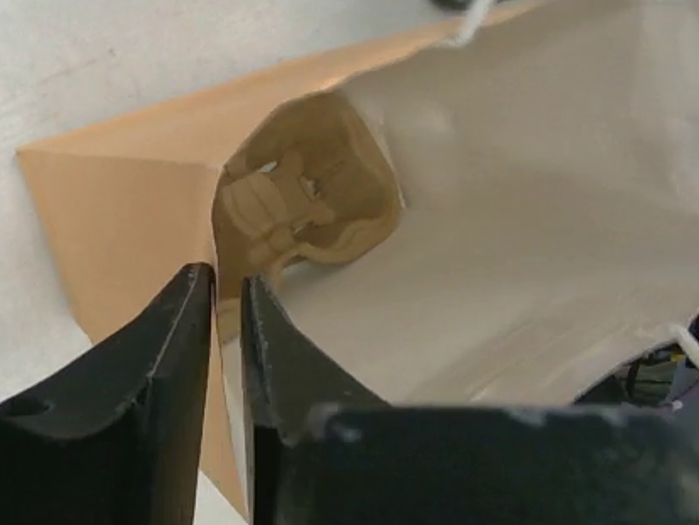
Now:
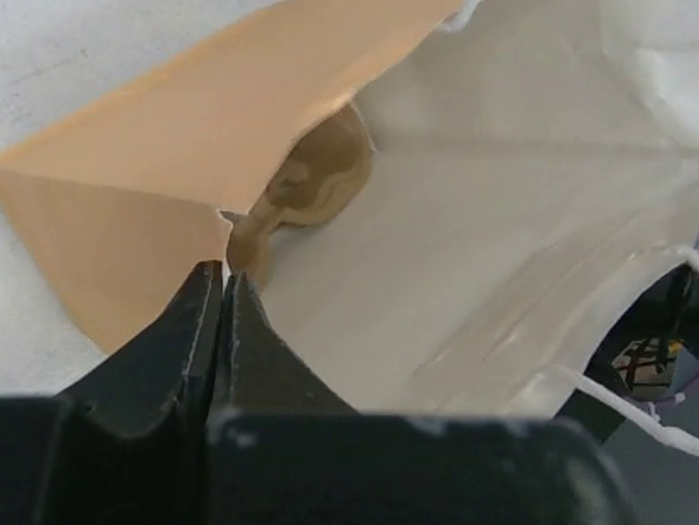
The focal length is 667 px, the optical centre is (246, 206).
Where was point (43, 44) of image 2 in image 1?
[71, 43]
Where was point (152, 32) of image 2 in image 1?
[181, 33]
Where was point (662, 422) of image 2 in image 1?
hidden
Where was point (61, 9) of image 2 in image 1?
[91, 7]
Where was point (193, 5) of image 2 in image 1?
[223, 5]
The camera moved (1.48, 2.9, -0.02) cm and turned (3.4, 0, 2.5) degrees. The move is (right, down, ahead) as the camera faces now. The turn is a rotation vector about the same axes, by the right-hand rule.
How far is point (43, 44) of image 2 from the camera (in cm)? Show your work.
In image 1: (71, 43)
Lens distortion: small
With the camera's turn undone = (71, 43) rotated by (-3.4, 0, -2.5) degrees = (67, 92)
Disparity in y = 92 - 44 = 48 px
Pixels from centre = 92 - 206 = -114 px
Depth = (focal length * move down - pixels from centre * move ahead) / disparity = (667 * 2.9 - (-114) * (-0.02)) / 48 = (1934.3 - 2.28) / 48 = 1932.02 / 48 = 40.3 cm
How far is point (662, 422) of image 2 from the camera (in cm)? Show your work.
In image 1: hidden, so can't triangulate
Depth ~ 59.4 cm
